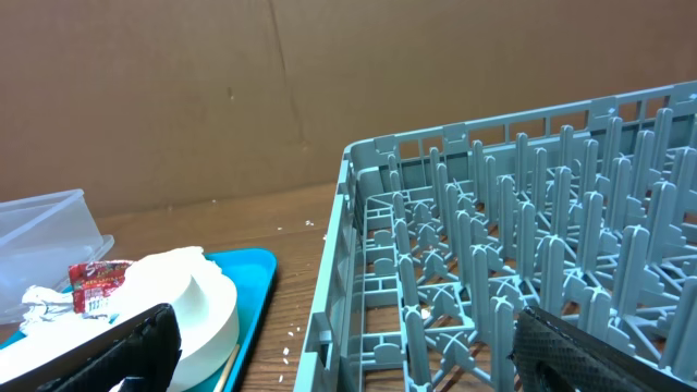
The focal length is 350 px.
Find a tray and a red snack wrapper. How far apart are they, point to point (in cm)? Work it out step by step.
Tray: pixel (247, 265), depth ≈ 45.8 cm
Red snack wrapper: pixel (98, 277), depth ≈ 42.0 cm
Offset across the image ≈ 17.0 cm
Depth offset = 45.8 - 42.0 = 3.8 cm
Straight-line distance = √(offset across the image² + depth offset²) = √(17.0² + 3.8²) = 17.4 cm
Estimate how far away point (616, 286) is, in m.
0.252
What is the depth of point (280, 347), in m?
0.332
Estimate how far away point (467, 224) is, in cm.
30.4
